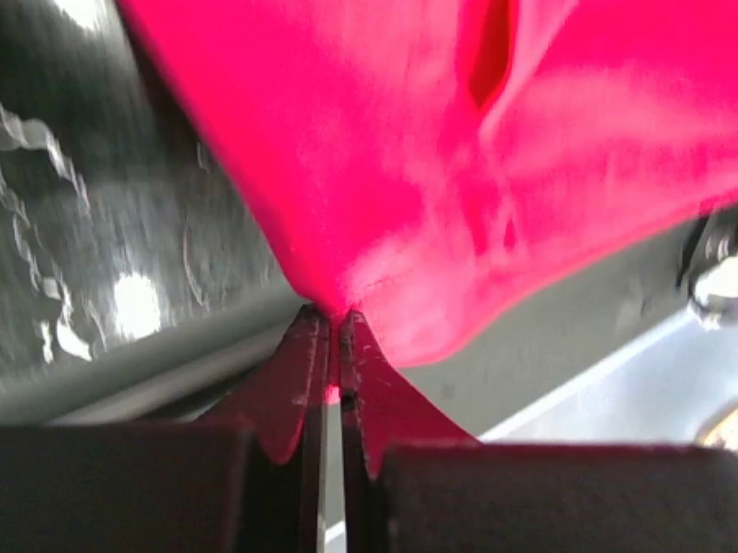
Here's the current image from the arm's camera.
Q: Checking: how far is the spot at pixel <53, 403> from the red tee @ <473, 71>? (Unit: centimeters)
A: 15.8 centimeters.
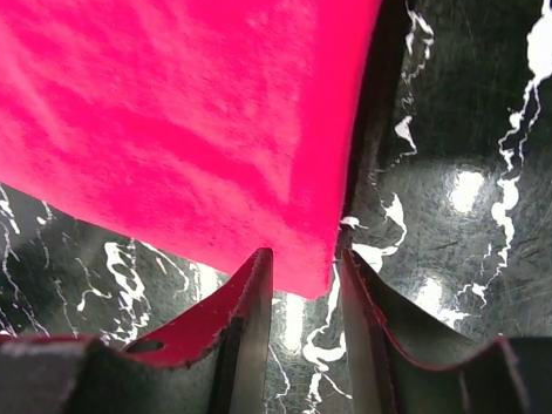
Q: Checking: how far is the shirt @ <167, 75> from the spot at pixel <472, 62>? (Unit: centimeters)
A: 10.5 centimeters.
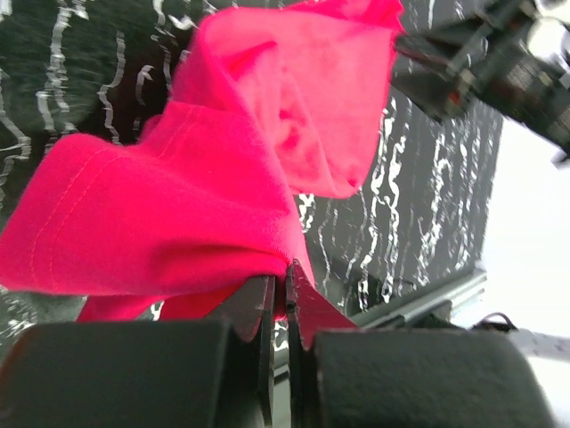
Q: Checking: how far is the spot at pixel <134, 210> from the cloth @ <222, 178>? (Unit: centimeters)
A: 3.9 centimeters.
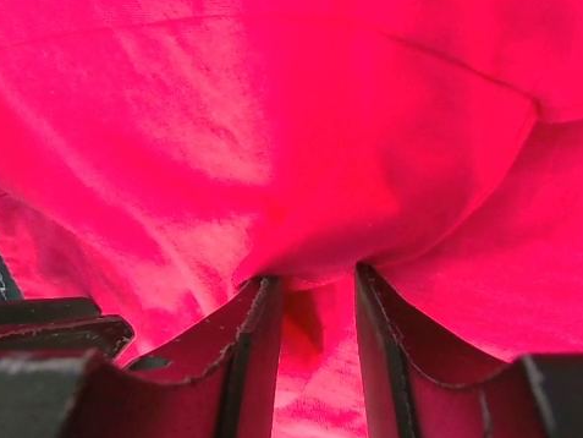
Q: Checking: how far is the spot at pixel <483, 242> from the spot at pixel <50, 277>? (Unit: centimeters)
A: 21.5 centimeters.
